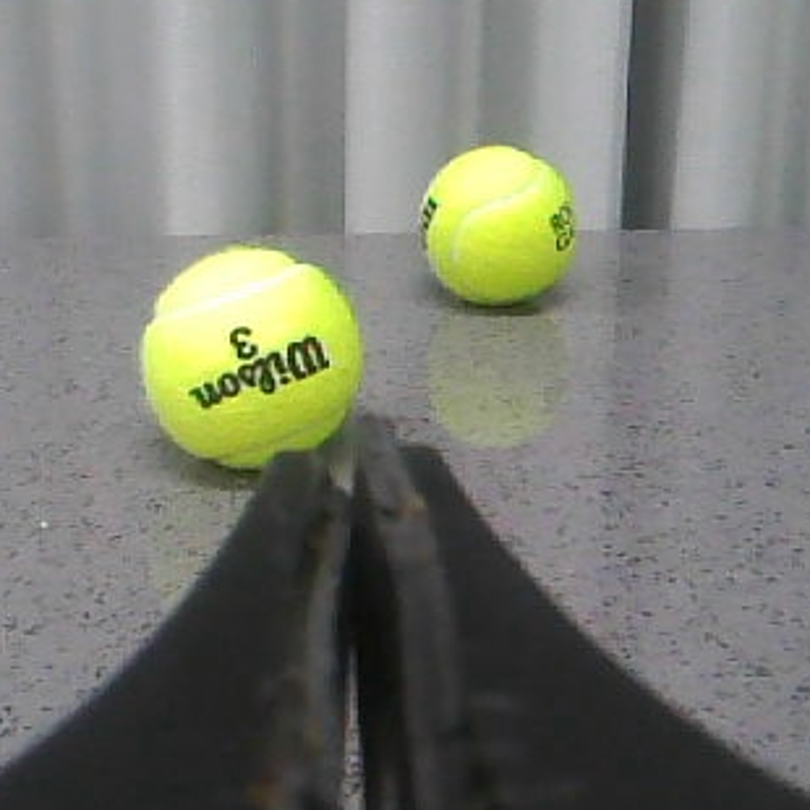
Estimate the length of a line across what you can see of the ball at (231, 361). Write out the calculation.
Physical size ~ 6.6 cm
Endpoints: (148, 392), (353, 316)
Apparent size = sqrt((353 - 148)**2 + (392 - 316)**2) = 219 px
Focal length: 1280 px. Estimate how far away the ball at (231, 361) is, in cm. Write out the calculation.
Depth = focal length * physical size / apparent size = 1280 * 6.6 / 219 = 38.6 cm
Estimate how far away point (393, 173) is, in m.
0.68
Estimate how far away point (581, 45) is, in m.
0.66
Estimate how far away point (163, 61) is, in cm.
66.2
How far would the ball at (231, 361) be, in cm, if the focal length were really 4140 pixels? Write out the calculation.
Depth = focal length * physical size / apparent size = 4140 * 6.6 / 219 = 124.8 cm
